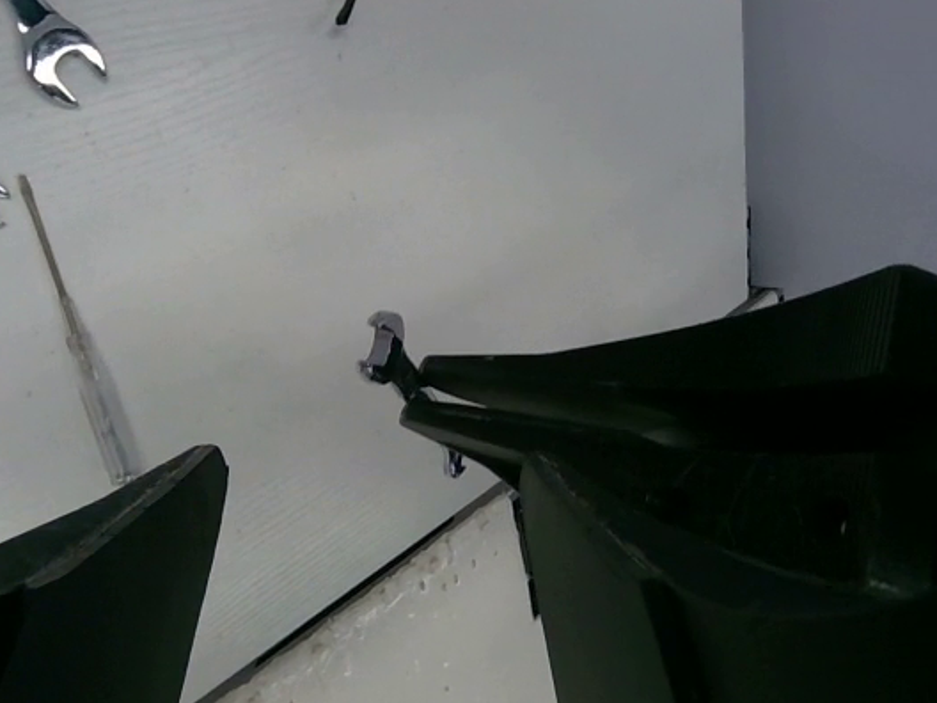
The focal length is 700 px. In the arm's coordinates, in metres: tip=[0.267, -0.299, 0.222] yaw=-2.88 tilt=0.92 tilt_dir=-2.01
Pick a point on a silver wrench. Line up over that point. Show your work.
Silver wrench: pixel (48, 36)
Where the gripper would land: (90, 341)
Gap right in the picture ≈ -0.006 m
Gap up in the picture ≈ 0.120 m
Picture right, in the arm's axes = (cos(yaw), sin(yaw)) = (cos(-2.88), sin(-2.88)) = (-0.966, -0.259)
Picture up, in the arm's axes = (-sin(yaw), cos(yaw)) = (0.259, -0.966)
Move = gap right × picture right + gap up × picture up = -0.006 × (-0.966, -0.259) + 0.120 × (0.259, -0.966) = (0.037, -0.114) m
New position = tip + move = (0.267, -0.299) + (0.037, -0.114) = (0.304, -0.413) m
Length of the move = √(0.037² + (-0.114)²) = 0.120 m
Lined up before moving (within 0.02 m)? 0.120 ≥ 0.02, so no
